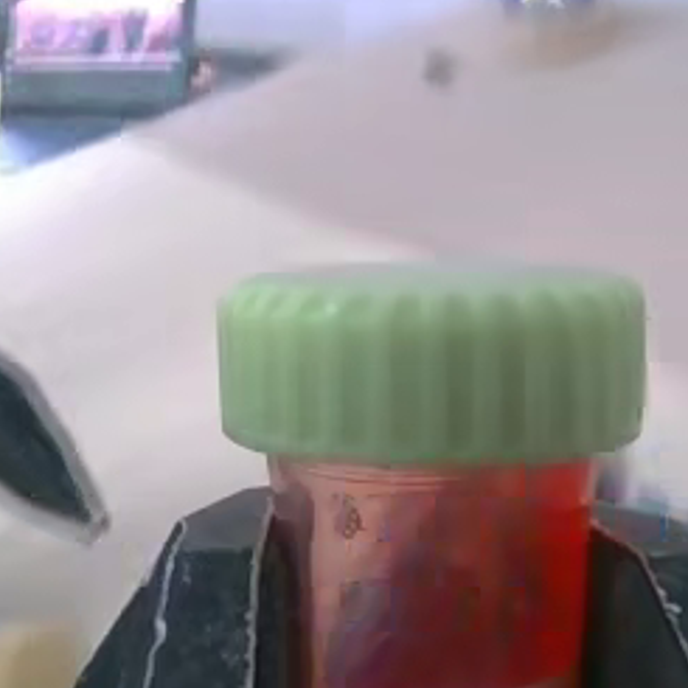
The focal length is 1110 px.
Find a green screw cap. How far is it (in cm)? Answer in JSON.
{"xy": [397, 366], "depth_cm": 7.5}
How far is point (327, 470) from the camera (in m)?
0.08
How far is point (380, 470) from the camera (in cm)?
7.8
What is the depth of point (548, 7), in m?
0.75
